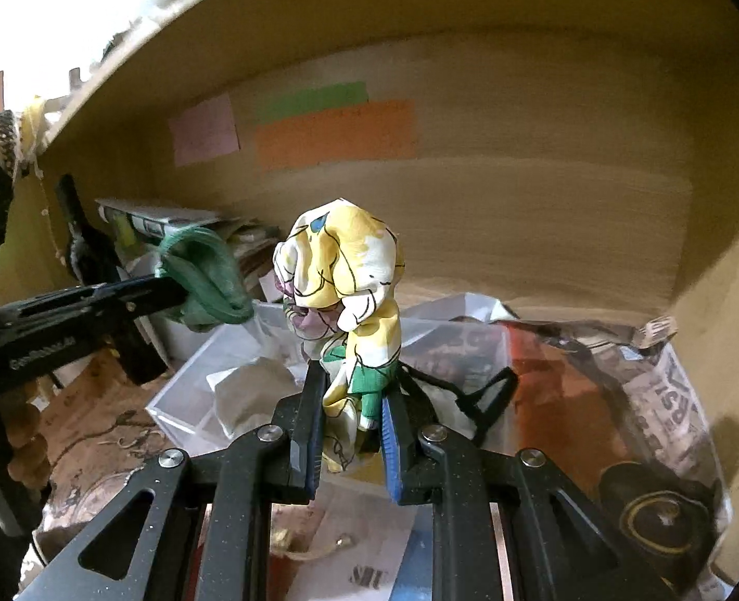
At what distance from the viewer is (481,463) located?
0.219ft

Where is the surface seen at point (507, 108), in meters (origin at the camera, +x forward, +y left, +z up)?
(0.245, -0.134, 0.180)

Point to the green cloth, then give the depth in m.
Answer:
[206, 276], 0.150 m

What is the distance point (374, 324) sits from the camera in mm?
98

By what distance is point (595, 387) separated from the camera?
0.850 feet

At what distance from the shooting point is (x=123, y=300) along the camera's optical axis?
12.0cm

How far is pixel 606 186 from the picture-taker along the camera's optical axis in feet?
0.791

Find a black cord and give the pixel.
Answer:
[492,392]

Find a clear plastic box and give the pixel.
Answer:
[206,396]

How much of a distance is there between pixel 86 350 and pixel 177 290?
65mm

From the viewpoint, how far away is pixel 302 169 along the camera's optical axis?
0.359m

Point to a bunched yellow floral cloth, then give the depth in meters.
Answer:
(346, 271), 0.097 meters

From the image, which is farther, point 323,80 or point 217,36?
point 323,80

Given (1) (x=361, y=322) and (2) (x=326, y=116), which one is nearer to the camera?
(1) (x=361, y=322)

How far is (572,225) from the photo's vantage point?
0.279m

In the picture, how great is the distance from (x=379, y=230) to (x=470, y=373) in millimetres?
250

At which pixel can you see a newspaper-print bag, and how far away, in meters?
[617,366], 0.282 meters

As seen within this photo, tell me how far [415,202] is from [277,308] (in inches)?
7.21

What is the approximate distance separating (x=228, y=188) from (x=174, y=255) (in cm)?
32.4

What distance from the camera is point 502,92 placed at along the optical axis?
0.780 feet

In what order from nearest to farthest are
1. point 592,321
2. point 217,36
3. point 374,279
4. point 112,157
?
point 374,279
point 217,36
point 592,321
point 112,157

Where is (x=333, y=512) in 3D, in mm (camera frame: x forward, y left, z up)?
(198, 24, -156)
